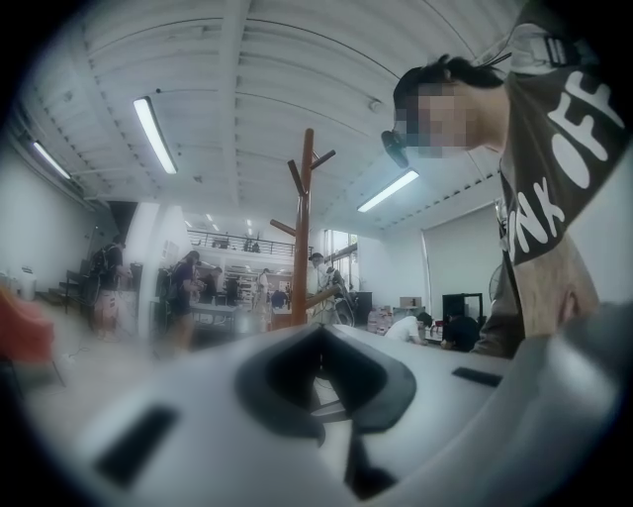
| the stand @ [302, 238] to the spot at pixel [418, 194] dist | 316cm |
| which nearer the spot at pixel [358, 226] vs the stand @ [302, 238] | the stand @ [302, 238] |
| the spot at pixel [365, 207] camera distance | 251cm |
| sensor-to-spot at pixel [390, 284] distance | 384cm |
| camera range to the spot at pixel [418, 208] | 299cm |
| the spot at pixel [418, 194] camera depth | 252cm |
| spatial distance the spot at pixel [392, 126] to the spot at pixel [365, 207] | 137cm |
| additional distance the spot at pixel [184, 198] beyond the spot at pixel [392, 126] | 113cm |
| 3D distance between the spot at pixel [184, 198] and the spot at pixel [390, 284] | 543cm |
